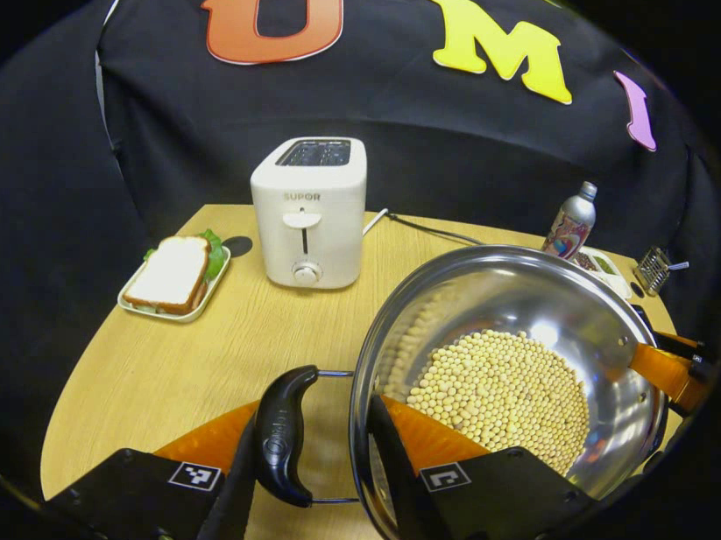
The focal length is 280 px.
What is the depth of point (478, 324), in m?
0.22
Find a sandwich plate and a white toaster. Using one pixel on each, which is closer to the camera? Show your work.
Sandwich plate: pixel (189, 317), depth ≈ 29.7 cm
White toaster: pixel (310, 177), depth ≈ 25.6 cm
Comparison: 25.6 < 29.7
Closer: white toaster
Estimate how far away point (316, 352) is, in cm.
28.7
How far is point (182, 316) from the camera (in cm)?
29.4
